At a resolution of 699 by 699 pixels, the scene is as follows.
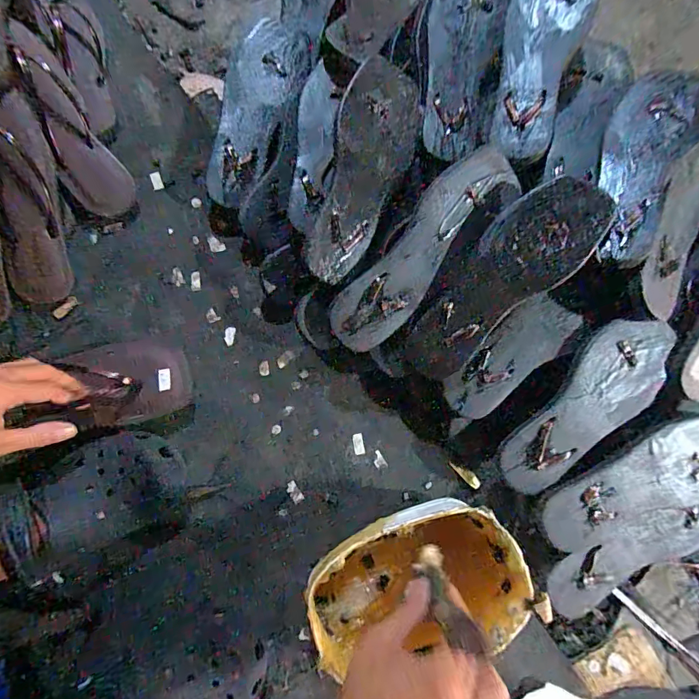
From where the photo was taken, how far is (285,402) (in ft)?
1.62

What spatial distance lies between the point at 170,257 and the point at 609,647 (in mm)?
660

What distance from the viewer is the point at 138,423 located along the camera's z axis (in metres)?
0.45

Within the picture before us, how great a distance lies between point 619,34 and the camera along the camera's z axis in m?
0.59

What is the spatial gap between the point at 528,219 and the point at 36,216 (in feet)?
1.71

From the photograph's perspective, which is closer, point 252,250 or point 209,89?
point 252,250

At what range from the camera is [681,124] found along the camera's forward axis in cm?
47.3

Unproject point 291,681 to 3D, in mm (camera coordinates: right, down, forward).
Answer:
(-60, 340, 422)

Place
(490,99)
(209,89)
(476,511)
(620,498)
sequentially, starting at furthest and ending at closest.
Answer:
(209,89)
(490,99)
(620,498)
(476,511)

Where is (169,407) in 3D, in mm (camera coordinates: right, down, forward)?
(-197, 64, 463)

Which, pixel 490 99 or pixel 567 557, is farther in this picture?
pixel 490 99

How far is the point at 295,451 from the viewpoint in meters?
0.49

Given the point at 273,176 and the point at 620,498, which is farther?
the point at 273,176

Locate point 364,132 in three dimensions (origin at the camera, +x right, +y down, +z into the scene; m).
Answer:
(0.015, -0.233, 0.484)

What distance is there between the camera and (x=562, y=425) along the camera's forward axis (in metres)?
0.45

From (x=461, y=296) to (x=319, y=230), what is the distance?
0.17 meters

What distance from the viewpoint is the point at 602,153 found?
18.88 inches

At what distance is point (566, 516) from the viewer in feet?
1.43

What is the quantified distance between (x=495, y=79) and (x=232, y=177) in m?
0.31

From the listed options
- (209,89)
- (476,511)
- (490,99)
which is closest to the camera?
(476,511)

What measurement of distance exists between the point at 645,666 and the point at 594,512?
0.18 m

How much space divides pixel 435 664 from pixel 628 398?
1.067 ft

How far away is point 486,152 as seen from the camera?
1.549ft
